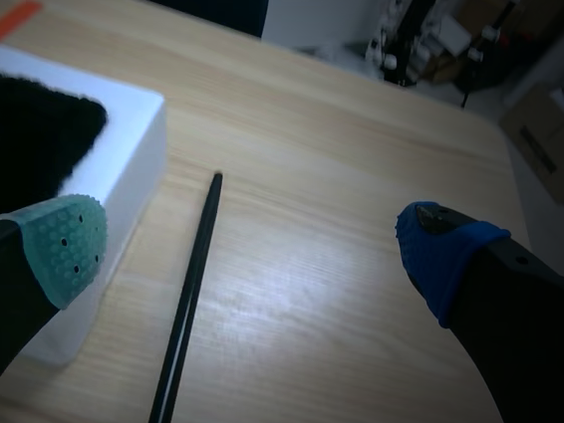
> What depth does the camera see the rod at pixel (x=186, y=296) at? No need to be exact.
around 26cm
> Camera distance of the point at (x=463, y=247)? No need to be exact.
around 9cm
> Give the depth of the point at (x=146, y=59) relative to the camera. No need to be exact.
around 38cm
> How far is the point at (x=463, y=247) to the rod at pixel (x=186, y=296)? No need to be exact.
around 21cm
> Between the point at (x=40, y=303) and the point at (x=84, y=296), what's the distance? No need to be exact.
around 14cm
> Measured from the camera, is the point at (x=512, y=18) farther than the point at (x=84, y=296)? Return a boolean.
true
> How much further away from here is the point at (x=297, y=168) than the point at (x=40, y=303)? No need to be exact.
around 26cm
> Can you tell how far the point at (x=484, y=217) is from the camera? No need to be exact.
around 38cm
